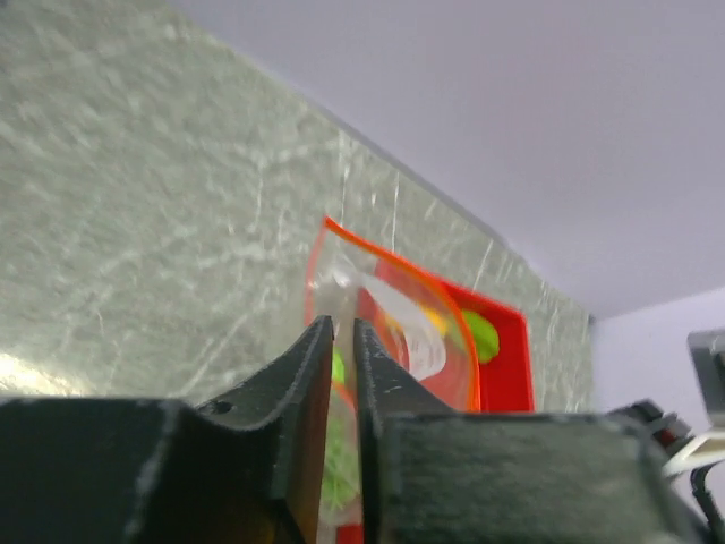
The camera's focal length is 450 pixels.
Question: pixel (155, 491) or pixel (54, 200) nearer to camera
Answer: Pixel (155, 491)

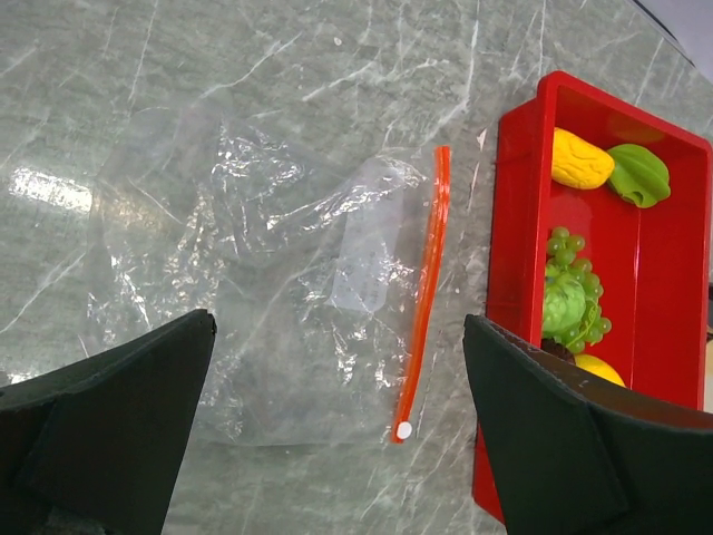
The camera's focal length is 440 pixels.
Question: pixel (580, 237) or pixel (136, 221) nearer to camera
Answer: Pixel (136, 221)

